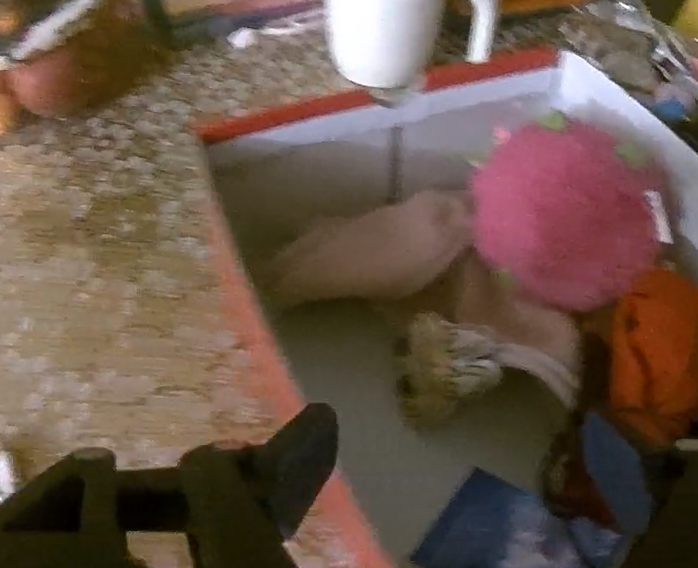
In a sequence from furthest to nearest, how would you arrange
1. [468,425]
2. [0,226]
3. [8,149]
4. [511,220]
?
[8,149], [0,226], [468,425], [511,220]

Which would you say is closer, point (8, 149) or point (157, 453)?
point (157, 453)

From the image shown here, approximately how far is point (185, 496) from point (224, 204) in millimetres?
224

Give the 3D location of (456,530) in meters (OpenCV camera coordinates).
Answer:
(0.040, 0.098, 0.237)

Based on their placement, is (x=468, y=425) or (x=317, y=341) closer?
(x=468, y=425)

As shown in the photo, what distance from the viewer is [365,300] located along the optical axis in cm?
34.1

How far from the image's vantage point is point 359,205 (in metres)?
0.35

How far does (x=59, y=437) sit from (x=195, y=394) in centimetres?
7.8

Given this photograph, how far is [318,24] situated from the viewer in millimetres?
542

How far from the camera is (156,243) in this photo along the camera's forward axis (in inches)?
14.86

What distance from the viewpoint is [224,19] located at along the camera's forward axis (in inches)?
20.49

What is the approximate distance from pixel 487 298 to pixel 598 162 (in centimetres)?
8.6

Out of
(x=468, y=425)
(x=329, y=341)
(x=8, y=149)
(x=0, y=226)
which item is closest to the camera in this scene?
(x=468, y=425)

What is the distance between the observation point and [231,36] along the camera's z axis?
1.740 feet

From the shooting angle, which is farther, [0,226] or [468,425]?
[0,226]

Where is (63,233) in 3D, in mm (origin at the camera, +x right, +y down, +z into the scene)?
(-187, -31, 382)

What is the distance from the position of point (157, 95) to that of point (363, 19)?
0.17 meters

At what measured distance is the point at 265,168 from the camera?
29.8 centimetres

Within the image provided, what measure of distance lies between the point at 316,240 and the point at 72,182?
21.4 cm

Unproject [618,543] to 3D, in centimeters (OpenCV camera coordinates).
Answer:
(10.3, 10.5, 22.1)

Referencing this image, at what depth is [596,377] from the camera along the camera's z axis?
252 millimetres

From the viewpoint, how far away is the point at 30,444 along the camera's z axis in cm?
29.3

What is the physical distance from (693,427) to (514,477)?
8.6 centimetres
